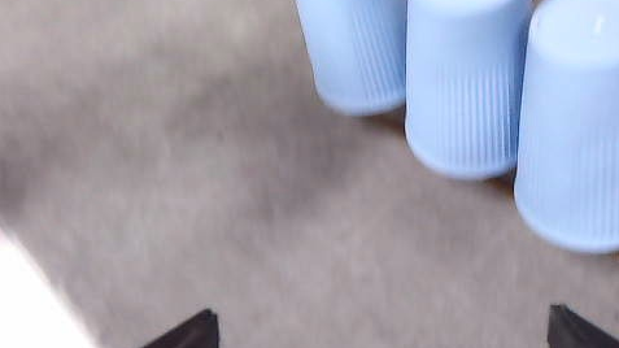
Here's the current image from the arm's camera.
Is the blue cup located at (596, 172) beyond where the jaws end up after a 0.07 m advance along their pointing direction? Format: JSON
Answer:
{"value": true}
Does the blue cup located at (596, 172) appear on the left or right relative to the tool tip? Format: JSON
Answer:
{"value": "right"}
